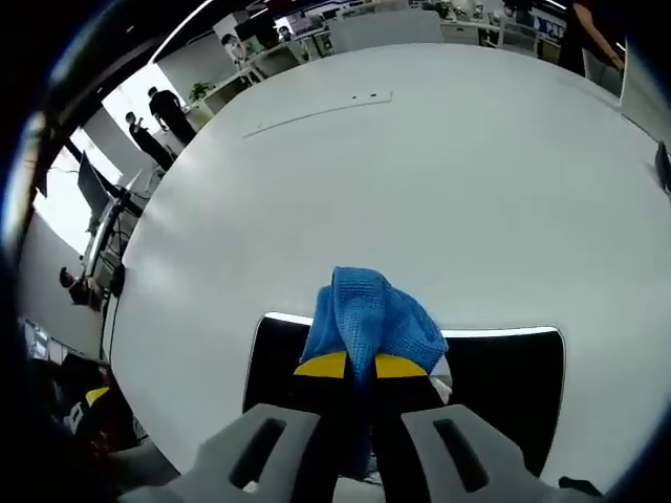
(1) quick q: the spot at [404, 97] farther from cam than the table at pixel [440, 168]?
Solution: Yes
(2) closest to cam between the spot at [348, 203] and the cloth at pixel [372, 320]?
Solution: Looks like the cloth at pixel [372, 320].
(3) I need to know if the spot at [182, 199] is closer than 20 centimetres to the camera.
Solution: No
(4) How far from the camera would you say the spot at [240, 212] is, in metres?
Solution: Approximately 0.248 metres.
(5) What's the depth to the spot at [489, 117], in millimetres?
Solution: It's roughly 210 millimetres from the lens.
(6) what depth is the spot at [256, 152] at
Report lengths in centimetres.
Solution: That's 31.7 centimetres.
